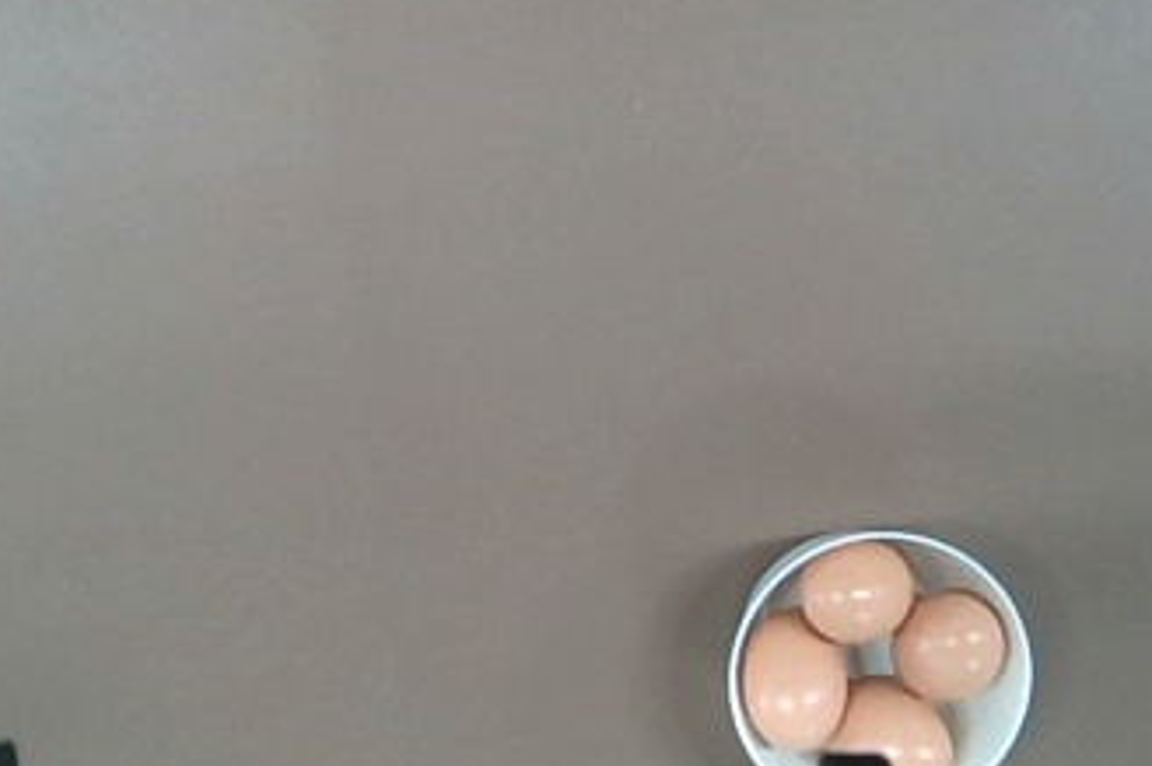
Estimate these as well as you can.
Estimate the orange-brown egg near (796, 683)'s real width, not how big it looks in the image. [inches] 1.6 inches.
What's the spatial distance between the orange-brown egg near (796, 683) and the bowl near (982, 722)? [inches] 3.2 inches.
